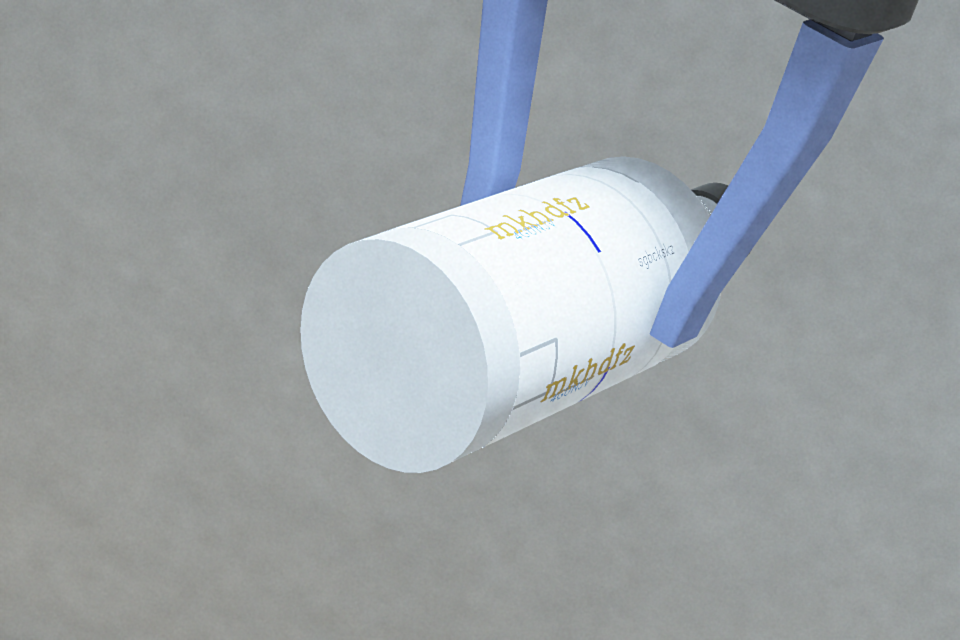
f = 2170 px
Question: How far away does the spot at 190,242 sit from the point where this was shot?
Answer: Around 120.3 cm.

Question: Which is the more faraway one, the spot at 676,595 or the spot at 543,388?
Answer: The spot at 676,595.

Question: does the camera sit more than 200 cm from the spot at 97,53
(Y/N)
Answer: N.

Question: What's the range from the camera to the bottle @ 498,310?
Answer: Around 60.4 cm.

Question: When you look at this photo, can you tell me which of the two, the spot at 366,292 or the spot at 675,50, is positioned farther away from the camera that took it?
Answer: The spot at 675,50.

Question: Find out if the spot at 361,413 is farther than 89 cm from the camera
(Y/N)
Answer: N.

